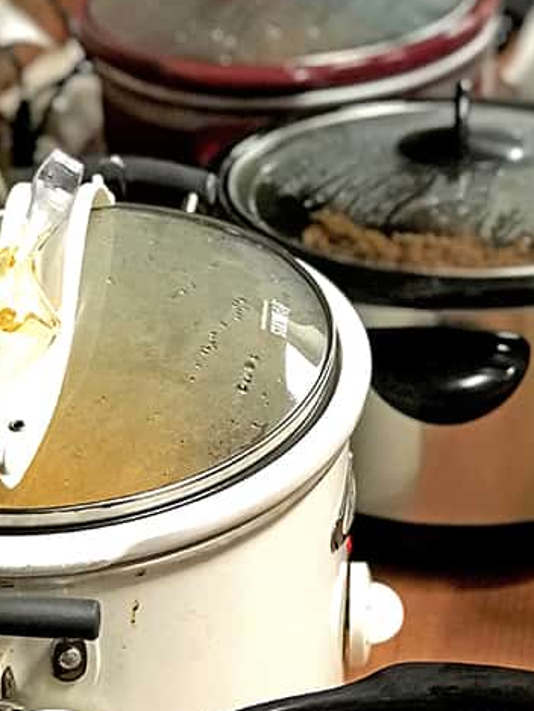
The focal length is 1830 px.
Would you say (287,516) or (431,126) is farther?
(431,126)

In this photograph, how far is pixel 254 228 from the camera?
1018 mm

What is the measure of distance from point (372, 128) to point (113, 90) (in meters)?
0.22

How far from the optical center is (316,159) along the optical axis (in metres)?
1.11

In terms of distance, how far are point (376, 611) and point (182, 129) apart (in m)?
0.44

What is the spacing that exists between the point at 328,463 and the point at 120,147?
21.8 inches

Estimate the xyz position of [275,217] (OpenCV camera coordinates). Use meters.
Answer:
(0.00, -0.08, 1.05)

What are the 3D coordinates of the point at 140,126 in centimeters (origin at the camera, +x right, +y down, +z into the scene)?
(-9, -16, 126)

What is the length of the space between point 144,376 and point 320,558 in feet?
0.38

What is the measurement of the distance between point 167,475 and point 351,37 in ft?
1.92

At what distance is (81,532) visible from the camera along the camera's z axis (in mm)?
718

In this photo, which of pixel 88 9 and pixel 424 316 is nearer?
pixel 424 316

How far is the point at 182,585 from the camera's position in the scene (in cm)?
74

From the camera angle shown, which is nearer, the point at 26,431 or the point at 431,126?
the point at 26,431

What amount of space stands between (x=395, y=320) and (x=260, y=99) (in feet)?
0.95

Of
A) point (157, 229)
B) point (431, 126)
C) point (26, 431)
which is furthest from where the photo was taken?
point (431, 126)

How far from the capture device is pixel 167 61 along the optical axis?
1225 millimetres

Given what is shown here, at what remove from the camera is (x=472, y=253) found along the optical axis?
1.01 meters

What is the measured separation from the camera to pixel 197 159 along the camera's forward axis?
1232mm

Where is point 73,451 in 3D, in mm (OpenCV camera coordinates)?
(-79, 39, 754)

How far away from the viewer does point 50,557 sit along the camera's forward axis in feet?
2.32

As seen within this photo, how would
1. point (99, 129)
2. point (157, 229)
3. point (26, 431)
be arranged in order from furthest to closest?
point (99, 129)
point (157, 229)
point (26, 431)

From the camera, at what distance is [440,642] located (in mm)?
996
